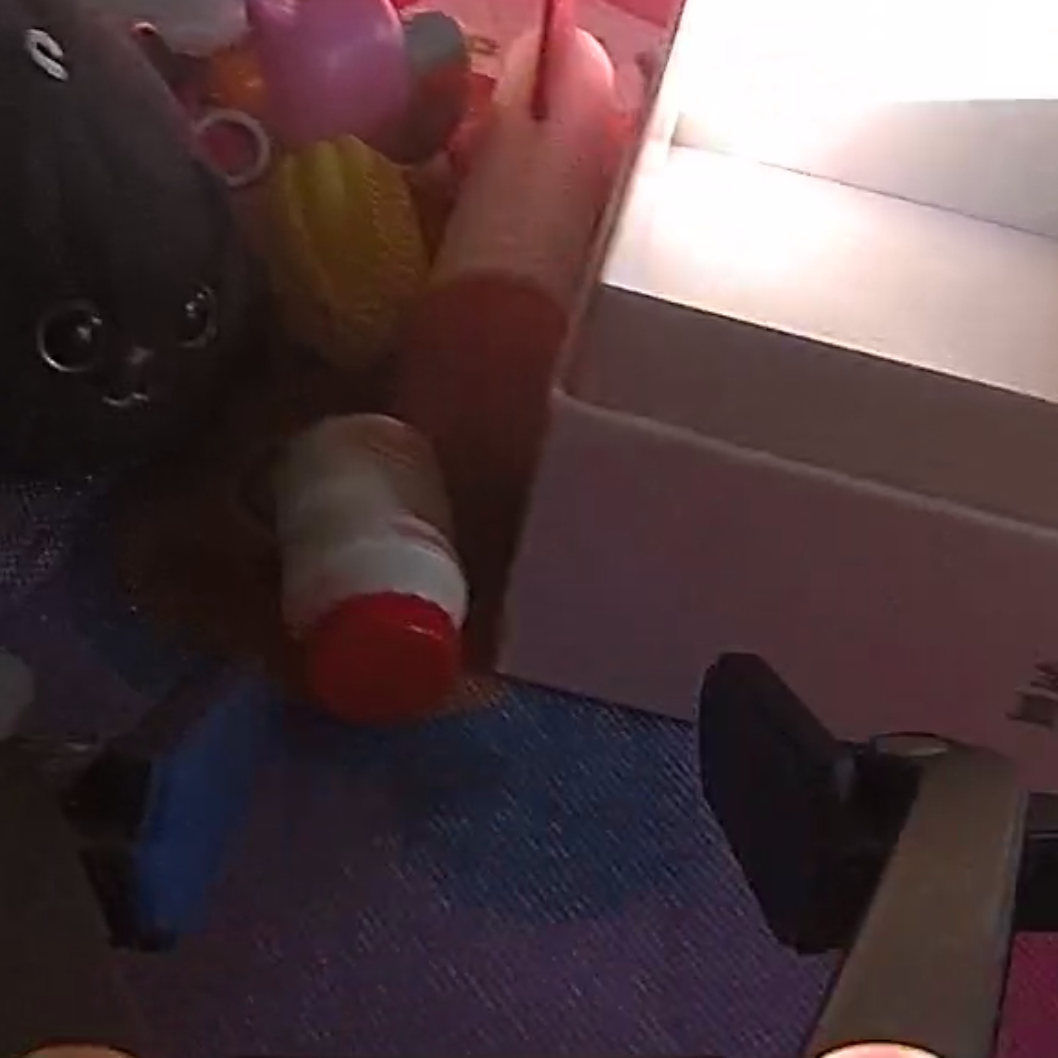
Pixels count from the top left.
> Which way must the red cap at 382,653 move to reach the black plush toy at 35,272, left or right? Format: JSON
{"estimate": "left"}
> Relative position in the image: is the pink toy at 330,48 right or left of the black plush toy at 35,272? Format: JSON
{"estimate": "right"}
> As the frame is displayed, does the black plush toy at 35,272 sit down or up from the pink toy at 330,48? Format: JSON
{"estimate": "down"}
